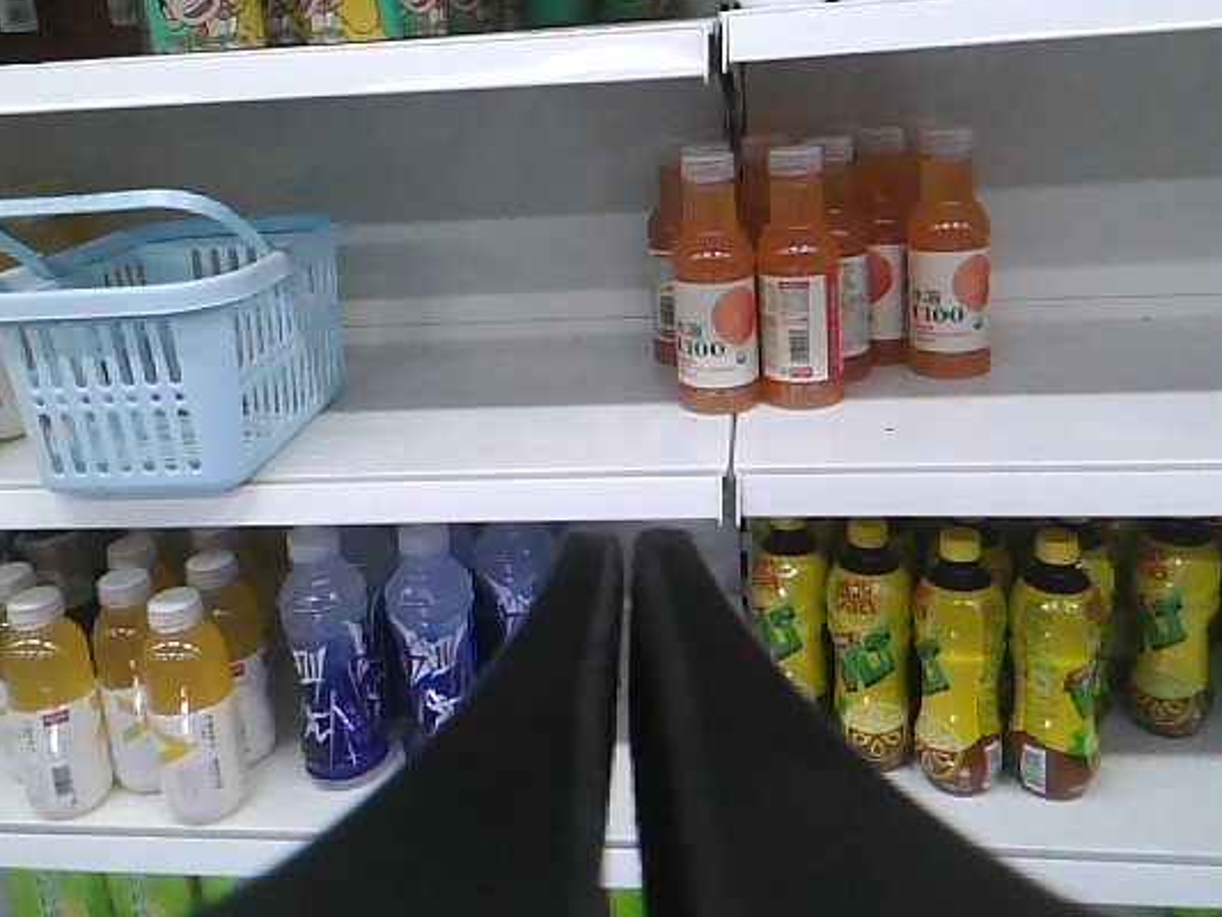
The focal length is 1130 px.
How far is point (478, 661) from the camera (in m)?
0.958
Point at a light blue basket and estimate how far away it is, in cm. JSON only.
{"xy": [173, 349], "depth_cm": 74.3}
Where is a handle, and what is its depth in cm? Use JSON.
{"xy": [157, 196], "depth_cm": 72.9}
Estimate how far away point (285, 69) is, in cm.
70.9
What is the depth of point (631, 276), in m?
1.082
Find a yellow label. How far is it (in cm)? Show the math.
Position in the image: (865, 606)
Endpoints: (835, 663), (906, 663)
Size in the image = 906 - 835 = 71 px
Actual size ≈ 5.4 cm
Distance = focal length * actual size / size in the image = 1130 * 5.4 / 71 = 85.9 cm
